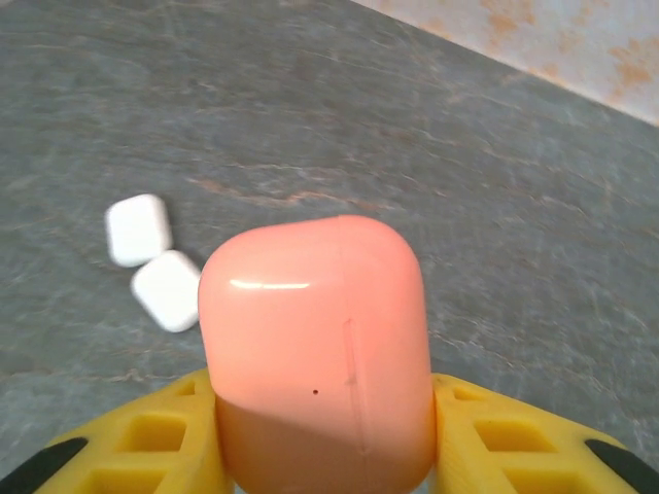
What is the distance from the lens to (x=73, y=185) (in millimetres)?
349

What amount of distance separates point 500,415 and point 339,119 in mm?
358

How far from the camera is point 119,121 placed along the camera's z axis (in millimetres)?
387

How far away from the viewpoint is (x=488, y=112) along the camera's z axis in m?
0.40

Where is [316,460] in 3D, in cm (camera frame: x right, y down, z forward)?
(-0.3, 4.0, 7.4)

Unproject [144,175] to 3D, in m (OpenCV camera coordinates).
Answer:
(-0.168, -0.061, 0.356)

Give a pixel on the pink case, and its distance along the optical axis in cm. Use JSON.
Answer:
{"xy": [319, 340], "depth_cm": 7.1}

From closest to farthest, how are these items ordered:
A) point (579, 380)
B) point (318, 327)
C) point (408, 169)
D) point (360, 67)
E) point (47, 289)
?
1. point (318, 327)
2. point (579, 380)
3. point (47, 289)
4. point (408, 169)
5. point (360, 67)

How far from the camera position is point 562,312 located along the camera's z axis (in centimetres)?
30.3

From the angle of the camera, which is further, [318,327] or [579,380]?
[579,380]

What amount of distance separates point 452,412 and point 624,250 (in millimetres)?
340

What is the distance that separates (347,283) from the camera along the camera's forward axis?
0.231ft

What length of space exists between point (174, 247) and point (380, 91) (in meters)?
0.26

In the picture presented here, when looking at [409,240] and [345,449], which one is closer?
[345,449]

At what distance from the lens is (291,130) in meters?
0.39

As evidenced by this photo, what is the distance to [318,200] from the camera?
1.139ft

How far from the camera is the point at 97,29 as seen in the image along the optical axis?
45.6 cm
